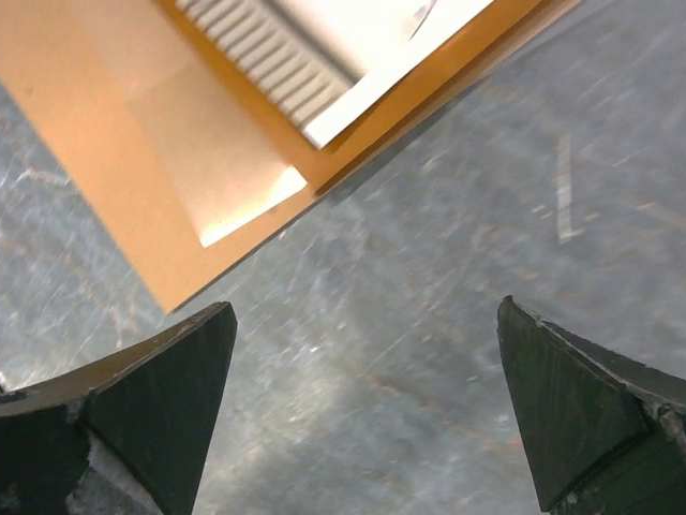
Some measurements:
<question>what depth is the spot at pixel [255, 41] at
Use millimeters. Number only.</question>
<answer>294</answer>
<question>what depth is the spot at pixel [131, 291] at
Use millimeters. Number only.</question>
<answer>330</answer>
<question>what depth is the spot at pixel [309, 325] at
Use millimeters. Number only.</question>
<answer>314</answer>
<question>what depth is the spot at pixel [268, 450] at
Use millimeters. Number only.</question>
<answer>316</answer>
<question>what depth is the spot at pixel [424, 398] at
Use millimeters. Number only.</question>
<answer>304</answer>
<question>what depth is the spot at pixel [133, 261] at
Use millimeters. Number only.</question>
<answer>326</answer>
